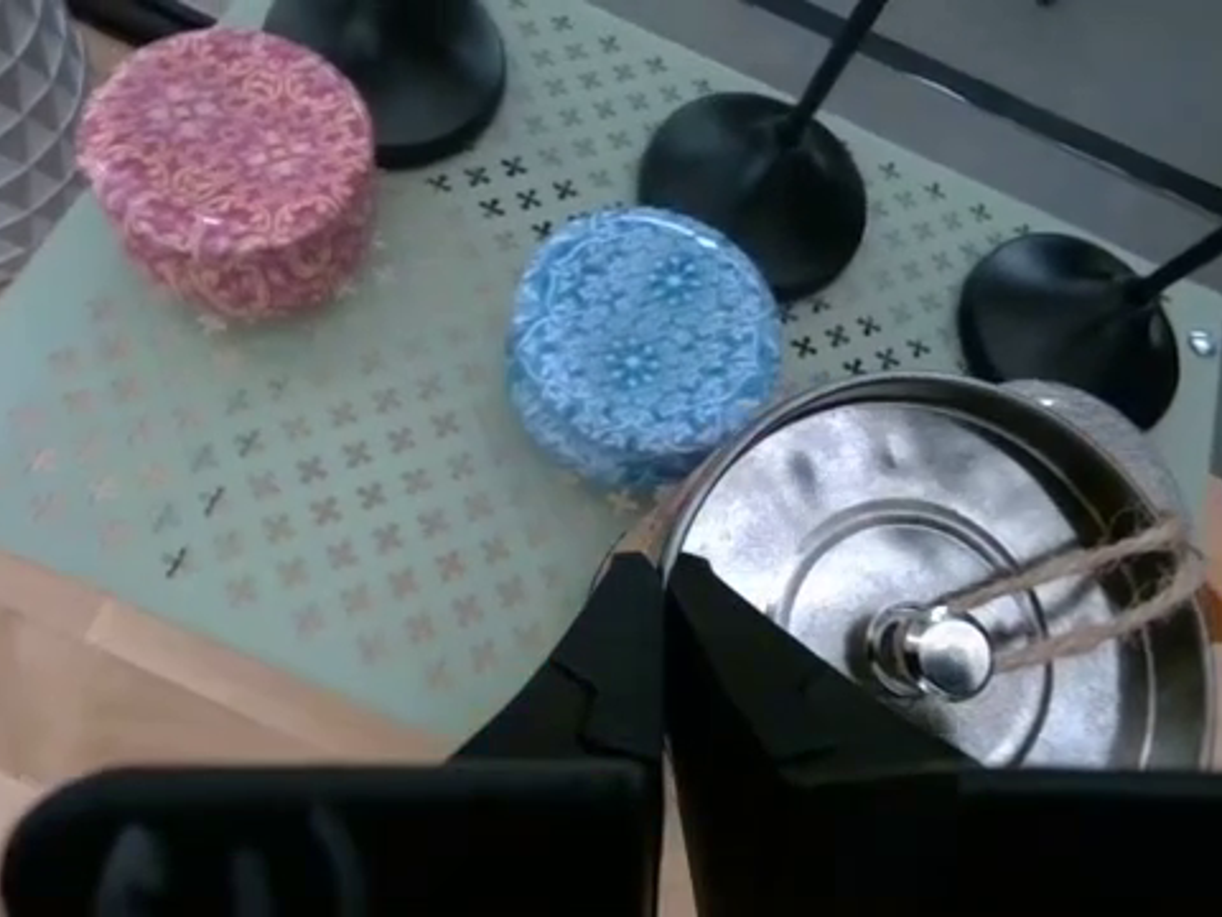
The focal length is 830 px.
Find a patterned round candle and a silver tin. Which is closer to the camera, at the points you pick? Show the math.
Patterned round candle: at (225, 141), depth ≈ 18.0 cm
Silver tin: at (905, 482), depth ≈ 12.9 cm
Depths: 12.9 < 18.0
Closer: silver tin
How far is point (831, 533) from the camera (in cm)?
12.5
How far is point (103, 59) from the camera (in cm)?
37.3
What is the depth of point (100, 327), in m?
0.206
